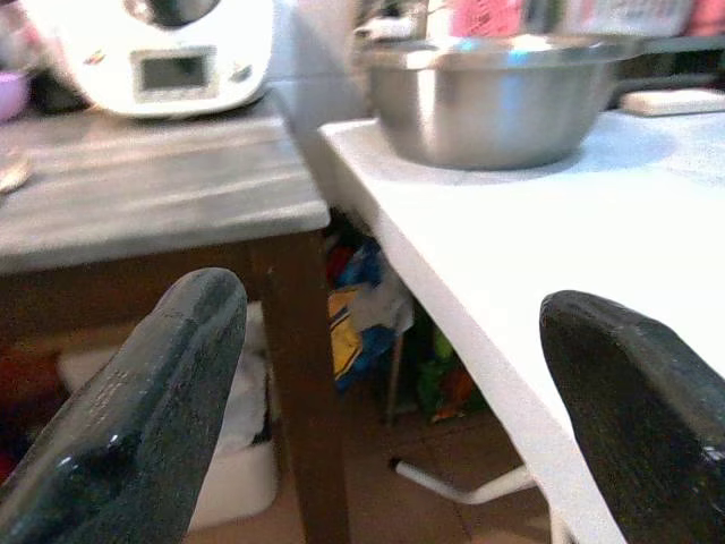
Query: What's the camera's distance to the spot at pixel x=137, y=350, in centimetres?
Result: 6.7 cm
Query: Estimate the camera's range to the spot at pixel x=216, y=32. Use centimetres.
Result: 66.8 cm
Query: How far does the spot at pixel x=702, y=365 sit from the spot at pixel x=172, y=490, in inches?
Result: 3.1 in
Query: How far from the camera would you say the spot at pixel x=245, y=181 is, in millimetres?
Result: 409 mm
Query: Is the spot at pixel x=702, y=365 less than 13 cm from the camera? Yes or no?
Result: yes
